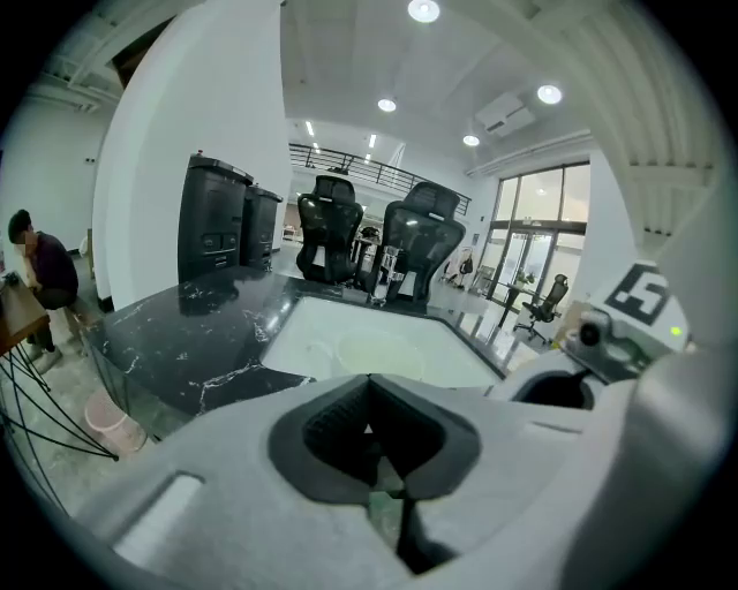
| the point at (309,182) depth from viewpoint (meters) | 4.6 |
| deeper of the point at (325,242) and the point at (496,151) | point at (496,151) |
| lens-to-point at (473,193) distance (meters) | 5.2 |
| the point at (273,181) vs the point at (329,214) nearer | point at (329,214) |
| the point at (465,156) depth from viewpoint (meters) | 4.5 |
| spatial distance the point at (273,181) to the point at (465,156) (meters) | 5.9 |
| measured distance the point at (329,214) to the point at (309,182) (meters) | 4.6 |
